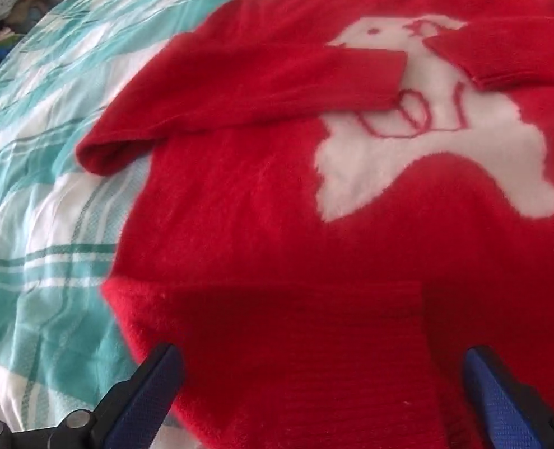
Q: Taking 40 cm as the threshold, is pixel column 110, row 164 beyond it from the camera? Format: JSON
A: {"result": false}
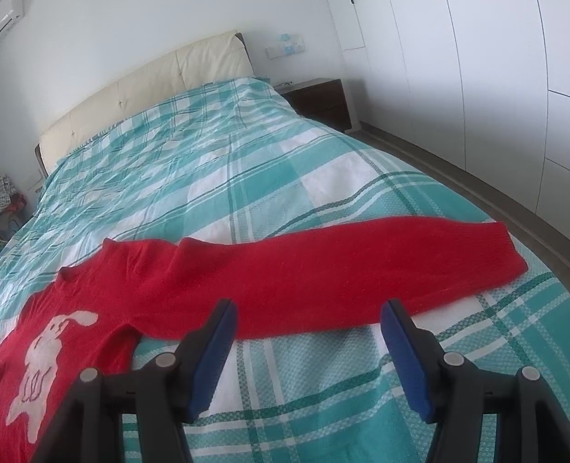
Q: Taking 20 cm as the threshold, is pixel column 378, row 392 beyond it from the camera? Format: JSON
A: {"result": false}
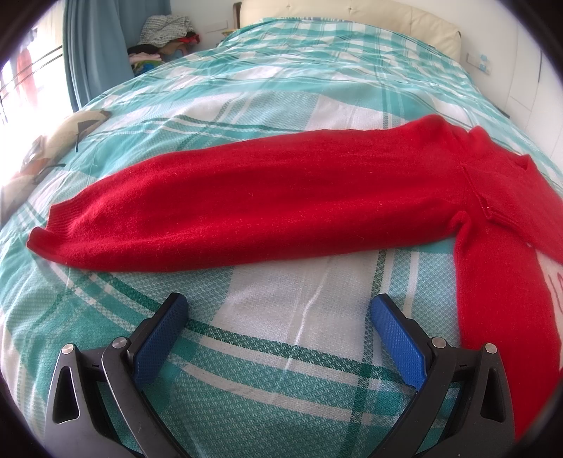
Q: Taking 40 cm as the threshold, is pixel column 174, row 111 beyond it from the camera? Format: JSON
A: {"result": false}
